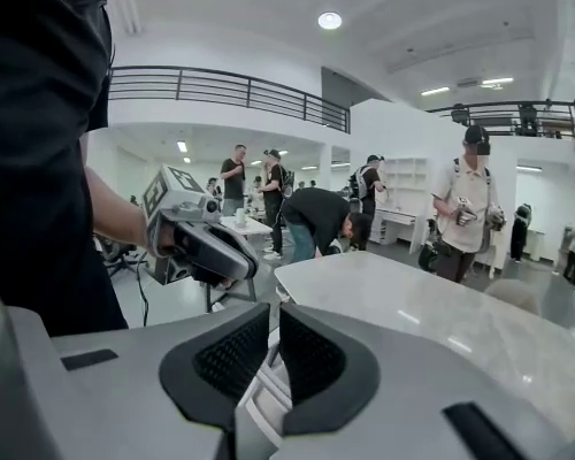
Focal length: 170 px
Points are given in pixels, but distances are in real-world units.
Pixel (380,109) to pixel (245,107), how far? A rough figure will do. Don't use digits.
Answer: Three hundred thirty-one centimetres.
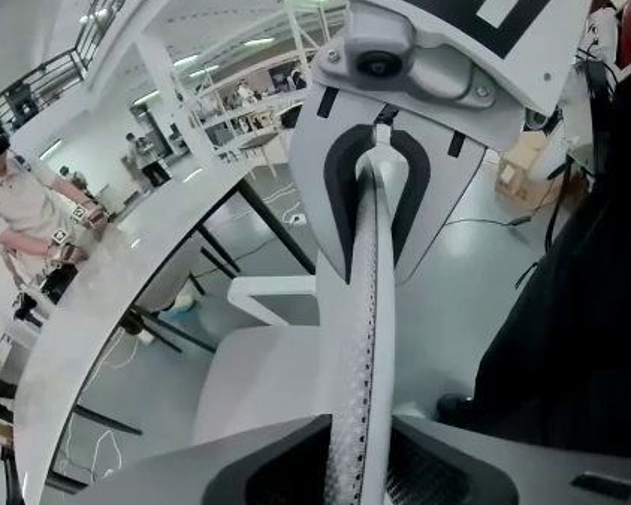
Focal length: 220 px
Pixel (210,336) to pixel (440,344), how far? A rough figure will do. Don't use digits.
Answer: One hundred twenty-seven centimetres.
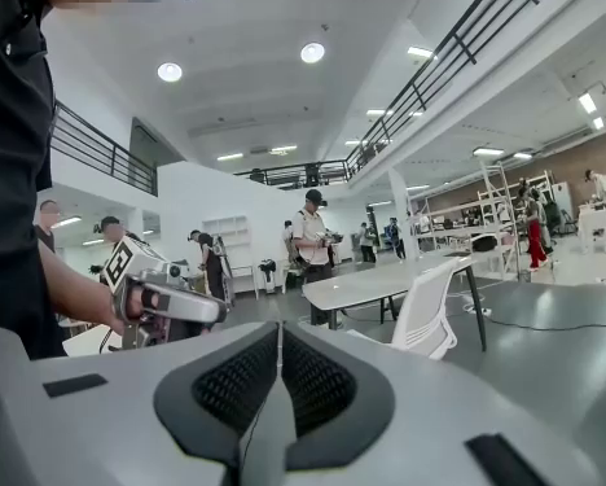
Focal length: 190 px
Pixel (418,91) to pixel (193,180), how far? A rough figure will do. Don't use digits.
Answer: Five hundred forty-two centimetres.
